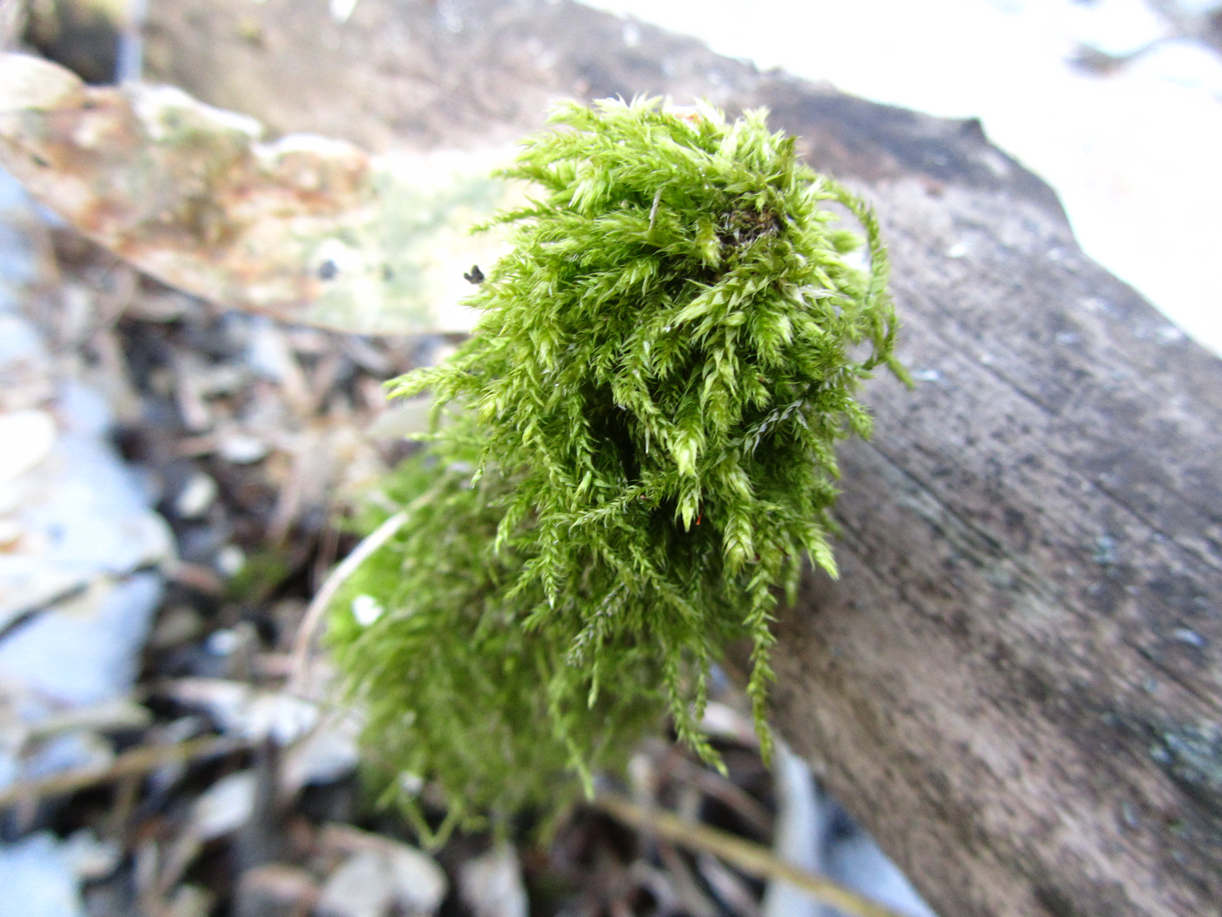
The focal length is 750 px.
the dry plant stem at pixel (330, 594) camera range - 10 centimeters
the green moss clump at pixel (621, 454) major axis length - 6 centimeters
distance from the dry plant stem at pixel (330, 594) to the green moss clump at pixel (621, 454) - 5 centimeters
